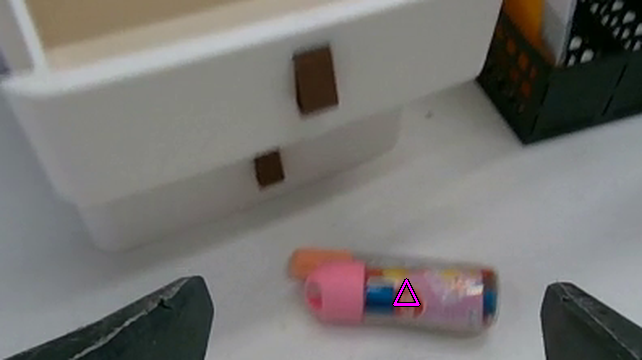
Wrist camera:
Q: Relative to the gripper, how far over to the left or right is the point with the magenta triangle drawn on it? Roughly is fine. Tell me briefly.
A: Close to 0.01 m right.
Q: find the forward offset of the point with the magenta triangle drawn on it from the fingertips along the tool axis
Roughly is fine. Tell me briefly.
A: 0.16 m ahead.
